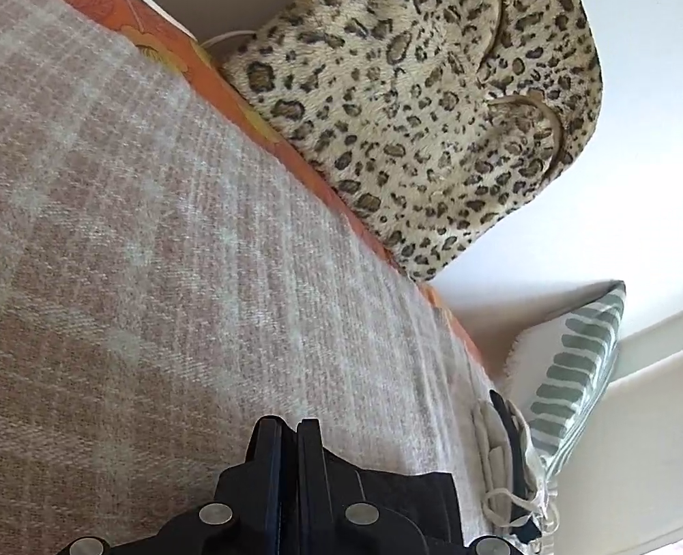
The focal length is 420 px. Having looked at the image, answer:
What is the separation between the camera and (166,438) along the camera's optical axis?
0.398 ft

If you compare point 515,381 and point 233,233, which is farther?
point 515,381

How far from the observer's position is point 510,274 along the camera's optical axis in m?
0.798

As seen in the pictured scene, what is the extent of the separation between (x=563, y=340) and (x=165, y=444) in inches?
38.83

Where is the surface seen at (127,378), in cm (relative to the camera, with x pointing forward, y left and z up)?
(11.9, 6.8, -3.1)

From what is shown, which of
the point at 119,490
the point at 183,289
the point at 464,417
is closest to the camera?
the point at 119,490

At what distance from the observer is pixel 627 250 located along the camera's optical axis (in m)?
0.799

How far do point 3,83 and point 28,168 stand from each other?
0.046 meters

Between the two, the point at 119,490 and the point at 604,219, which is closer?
the point at 119,490

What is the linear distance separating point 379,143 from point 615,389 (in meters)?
1.580

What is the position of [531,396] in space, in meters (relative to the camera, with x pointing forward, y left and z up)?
(0.903, -0.459, -0.270)

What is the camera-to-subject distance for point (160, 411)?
0.125 metres

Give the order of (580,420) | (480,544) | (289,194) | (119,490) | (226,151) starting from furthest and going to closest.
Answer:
(580,420)
(289,194)
(226,151)
(119,490)
(480,544)

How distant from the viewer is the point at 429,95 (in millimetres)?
370

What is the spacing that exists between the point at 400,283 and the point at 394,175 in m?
0.112

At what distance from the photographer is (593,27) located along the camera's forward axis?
0.376m

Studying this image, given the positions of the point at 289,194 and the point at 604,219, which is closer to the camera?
the point at 289,194

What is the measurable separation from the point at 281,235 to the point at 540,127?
352mm

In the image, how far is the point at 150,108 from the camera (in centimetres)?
19.2

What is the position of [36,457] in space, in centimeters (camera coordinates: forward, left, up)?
(8.0, 7.8, -4.5)

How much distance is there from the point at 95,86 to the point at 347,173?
0.248m

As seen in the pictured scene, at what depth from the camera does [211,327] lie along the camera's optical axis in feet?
0.540

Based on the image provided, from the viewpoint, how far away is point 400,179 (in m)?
0.416
